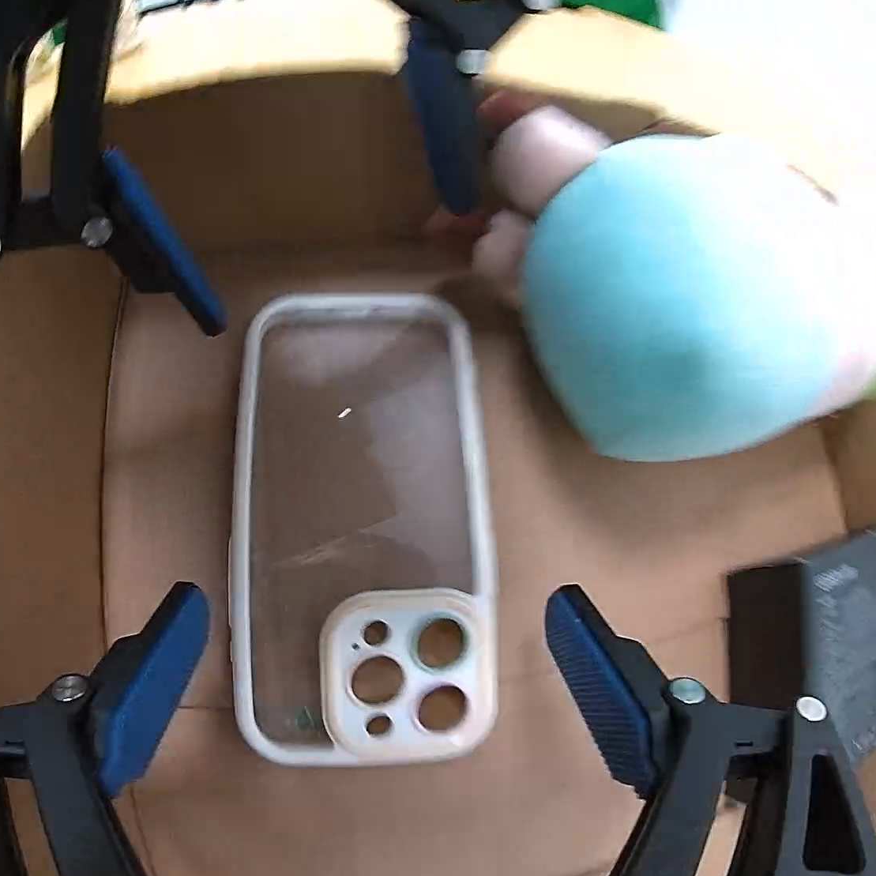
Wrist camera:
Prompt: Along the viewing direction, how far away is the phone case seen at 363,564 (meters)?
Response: It's roughly 0.154 meters from the lens.

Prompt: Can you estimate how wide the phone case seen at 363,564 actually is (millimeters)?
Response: That'd be about 85 millimeters.

